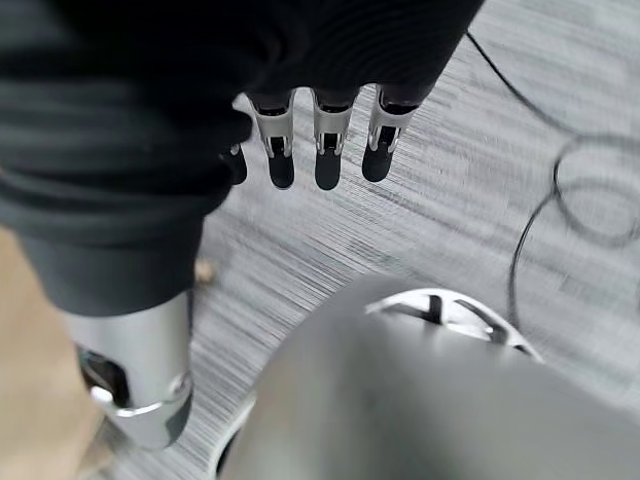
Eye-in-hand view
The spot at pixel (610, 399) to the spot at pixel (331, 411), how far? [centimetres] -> 58.8
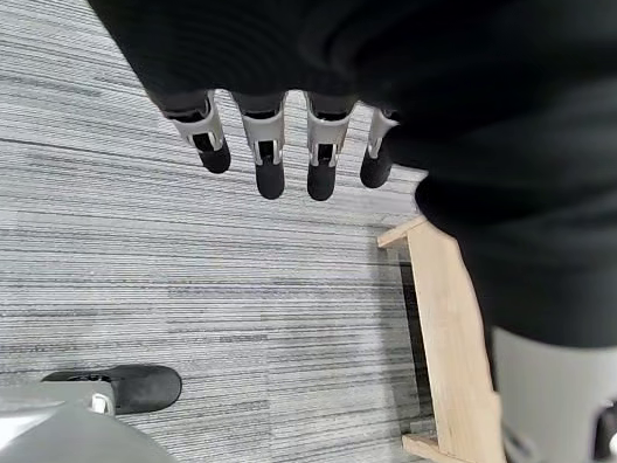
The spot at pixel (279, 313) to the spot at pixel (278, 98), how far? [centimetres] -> 52.5
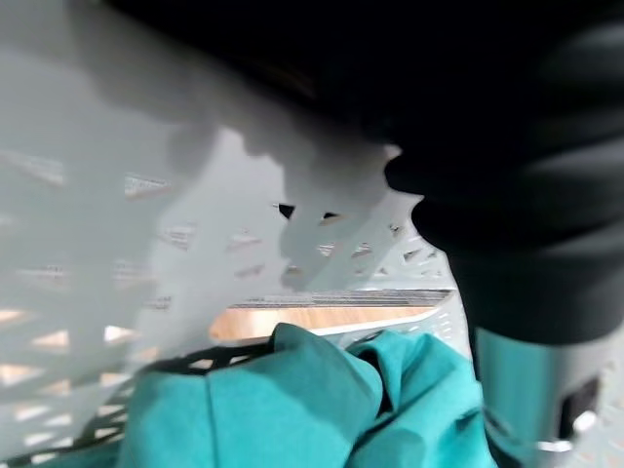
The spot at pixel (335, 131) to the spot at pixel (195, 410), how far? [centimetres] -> 8.6
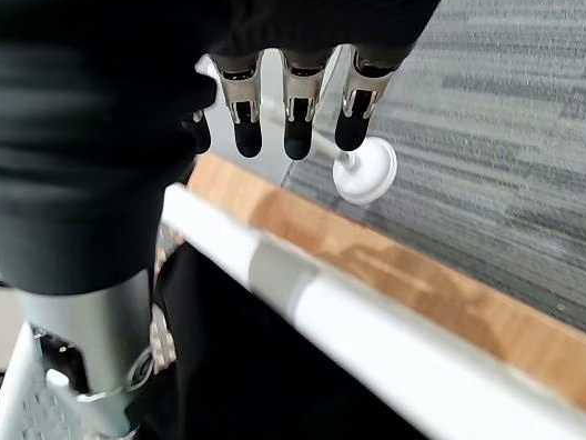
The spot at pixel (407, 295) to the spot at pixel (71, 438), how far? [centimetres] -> 25.9
